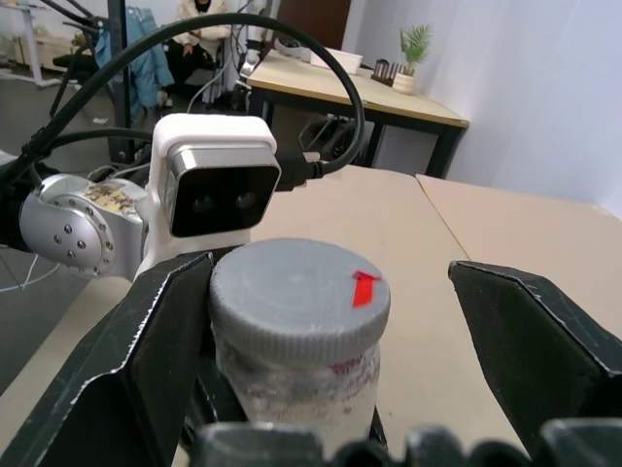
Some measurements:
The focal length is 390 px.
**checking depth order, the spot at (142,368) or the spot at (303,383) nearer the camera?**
The spot at (142,368) is in front.

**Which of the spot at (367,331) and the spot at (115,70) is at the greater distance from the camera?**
The spot at (115,70), I'd say.

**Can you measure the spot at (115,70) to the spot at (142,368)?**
The distance is about 15.1cm.

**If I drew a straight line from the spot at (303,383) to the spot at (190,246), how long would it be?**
About 9.8cm, straight-line.

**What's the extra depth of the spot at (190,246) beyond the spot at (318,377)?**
Depth difference is 8.0cm.

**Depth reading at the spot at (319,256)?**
It's 10.5cm away.

